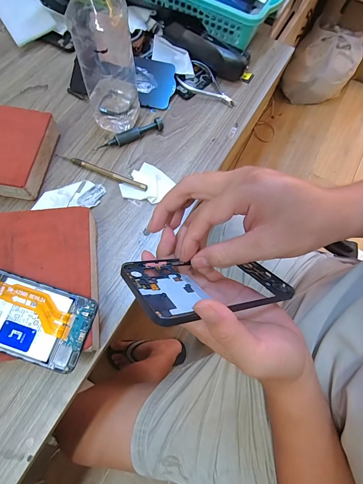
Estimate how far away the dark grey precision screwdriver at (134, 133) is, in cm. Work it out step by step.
Edges: (97, 148), (163, 123)
Physical size across the line of sight: about 10.1 cm
Size in pixels = sqrt((163 - 97)^2 + (148 - 123)^2) = 71 px
Focal length: about 280 px
Distance = focal length * physical size / size in pixels = 280 * 10.1 / 71 = 39.8 cm
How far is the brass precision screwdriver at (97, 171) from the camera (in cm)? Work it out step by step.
Edges: (59, 155), (147, 189)
Physical size across the line of sight: about 13.1 cm
Size in pixels = sqrt((147 - 59)^2 + (189 - 155)^2) = 94 px
Distance = focal length * physical size / size in pixels = 280 * 13.1 / 94 = 39.0 cm
